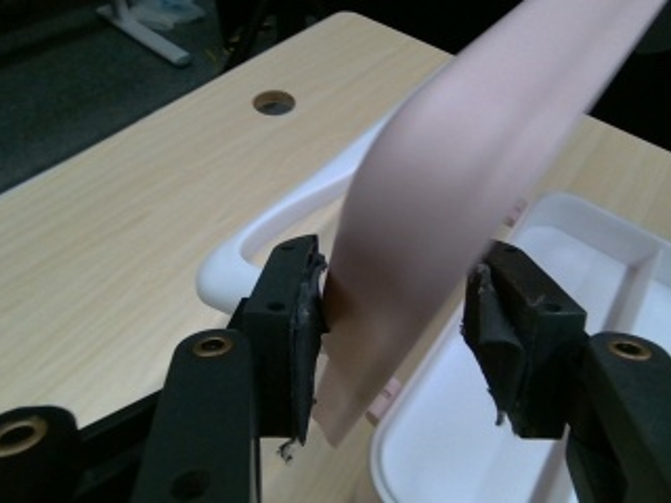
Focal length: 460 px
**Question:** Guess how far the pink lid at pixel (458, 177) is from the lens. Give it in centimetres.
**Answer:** 7.5 centimeters.

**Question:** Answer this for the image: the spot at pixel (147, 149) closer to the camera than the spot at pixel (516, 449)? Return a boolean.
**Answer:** False

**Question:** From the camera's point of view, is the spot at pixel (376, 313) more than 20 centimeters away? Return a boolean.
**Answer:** False

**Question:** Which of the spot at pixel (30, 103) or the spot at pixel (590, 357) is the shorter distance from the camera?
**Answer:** The spot at pixel (590, 357).

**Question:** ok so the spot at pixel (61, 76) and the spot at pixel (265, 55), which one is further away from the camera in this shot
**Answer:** The spot at pixel (61, 76).

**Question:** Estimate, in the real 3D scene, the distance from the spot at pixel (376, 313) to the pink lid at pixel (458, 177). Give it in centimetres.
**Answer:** 3.3 centimeters.

